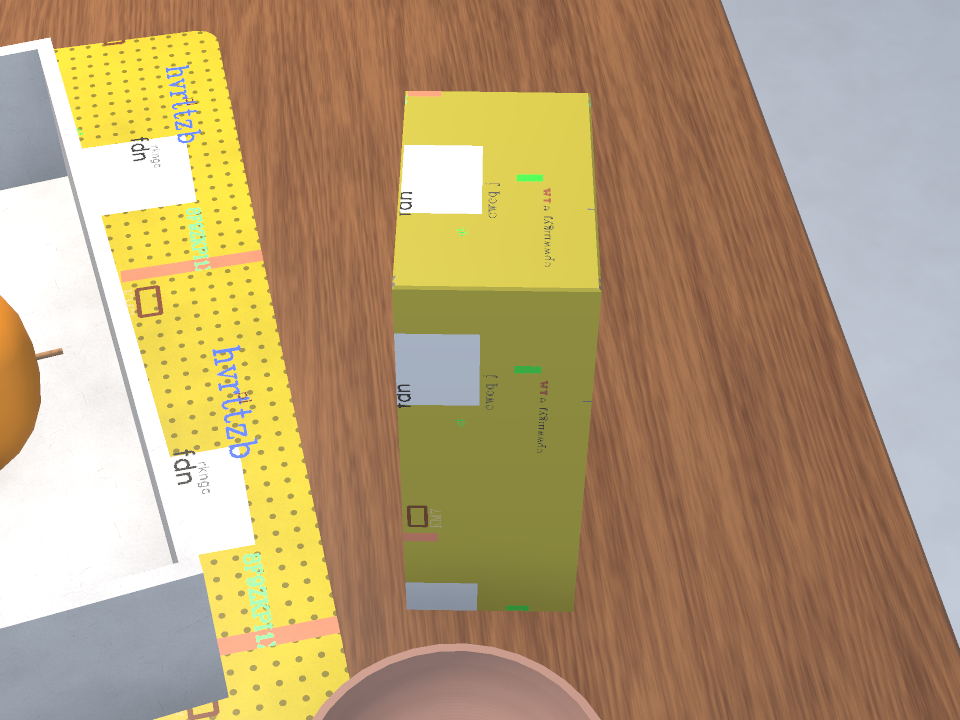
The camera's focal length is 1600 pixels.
Query: The spot at (636, 473) closer than the box near (495, 345)? Answer in JSON.
Result: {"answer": false}
Query: depth of the spot at (569, 579)
I need it in millimetres. Answer in JSON.
Result: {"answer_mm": 570}
Query: So how far away from us is the spot at (601, 364) in this picture in millimetres? Answer in JSON.
Result: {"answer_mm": 670}
